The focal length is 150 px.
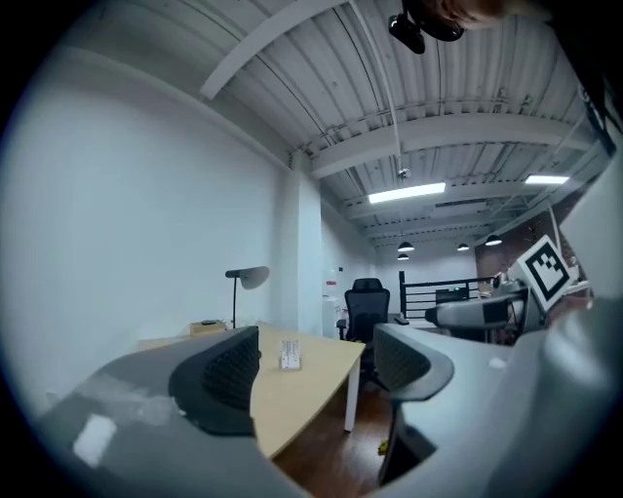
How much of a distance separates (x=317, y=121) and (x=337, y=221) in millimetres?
2102

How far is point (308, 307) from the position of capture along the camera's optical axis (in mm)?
1582

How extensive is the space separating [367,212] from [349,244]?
912 millimetres

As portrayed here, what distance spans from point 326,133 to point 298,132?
34.8cm

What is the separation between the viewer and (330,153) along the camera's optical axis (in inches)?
71.44

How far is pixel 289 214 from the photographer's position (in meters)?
1.705

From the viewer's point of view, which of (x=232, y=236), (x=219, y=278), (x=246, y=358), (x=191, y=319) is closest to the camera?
(x=246, y=358)

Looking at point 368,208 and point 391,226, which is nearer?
point 368,208

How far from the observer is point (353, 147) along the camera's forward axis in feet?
5.339

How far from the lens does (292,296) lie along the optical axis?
1485 mm

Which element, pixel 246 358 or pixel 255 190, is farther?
pixel 255 190

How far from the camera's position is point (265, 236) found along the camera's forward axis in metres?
1.497

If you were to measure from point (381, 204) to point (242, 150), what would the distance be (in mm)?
2929

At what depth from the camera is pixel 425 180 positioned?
2.280 m

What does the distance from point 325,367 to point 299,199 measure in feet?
5.278

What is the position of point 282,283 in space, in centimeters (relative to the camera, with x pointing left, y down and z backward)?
(32.2, 37.5, -157.7)

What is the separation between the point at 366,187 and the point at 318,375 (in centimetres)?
308.8

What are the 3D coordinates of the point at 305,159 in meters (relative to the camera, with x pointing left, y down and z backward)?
(0.088, -1.283, -1.919)

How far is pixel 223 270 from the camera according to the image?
1.080m

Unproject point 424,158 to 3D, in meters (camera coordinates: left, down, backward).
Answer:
(-1.779, -1.453, -1.768)

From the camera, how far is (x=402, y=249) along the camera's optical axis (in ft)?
12.693

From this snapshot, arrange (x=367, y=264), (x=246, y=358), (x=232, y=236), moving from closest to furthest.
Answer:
1. (x=246, y=358)
2. (x=232, y=236)
3. (x=367, y=264)

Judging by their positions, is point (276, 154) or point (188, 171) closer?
point (188, 171)
